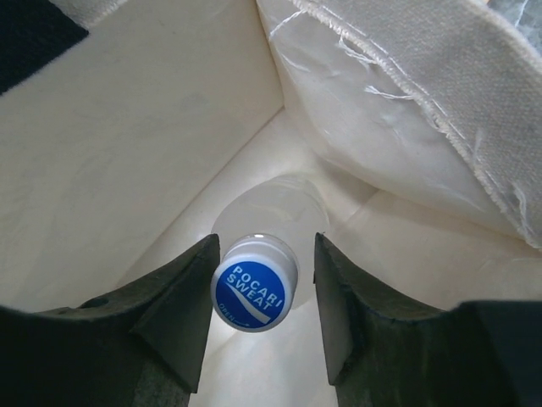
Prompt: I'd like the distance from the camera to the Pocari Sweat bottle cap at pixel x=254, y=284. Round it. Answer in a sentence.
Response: The scene depth at the Pocari Sweat bottle cap at pixel x=254, y=284 is 12cm.

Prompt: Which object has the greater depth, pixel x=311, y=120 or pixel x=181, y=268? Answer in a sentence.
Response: Of pixel x=311, y=120 and pixel x=181, y=268, the camera is farther from pixel x=311, y=120.

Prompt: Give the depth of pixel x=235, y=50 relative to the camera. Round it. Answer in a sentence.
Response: From the viewpoint of this photo, pixel x=235, y=50 is 15cm away.

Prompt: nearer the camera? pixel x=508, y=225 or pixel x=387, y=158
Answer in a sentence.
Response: Of pixel x=508, y=225 and pixel x=387, y=158, the one in front from the camera's view is pixel x=508, y=225.

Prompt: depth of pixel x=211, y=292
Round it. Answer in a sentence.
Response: The camera is separated from pixel x=211, y=292 by 12cm.

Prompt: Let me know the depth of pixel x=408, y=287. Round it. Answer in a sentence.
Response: The camera is separated from pixel x=408, y=287 by 15cm.

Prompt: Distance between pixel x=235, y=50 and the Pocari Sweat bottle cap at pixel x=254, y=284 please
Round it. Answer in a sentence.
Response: The 3D distance between pixel x=235, y=50 and the Pocari Sweat bottle cap at pixel x=254, y=284 comes to 10cm.

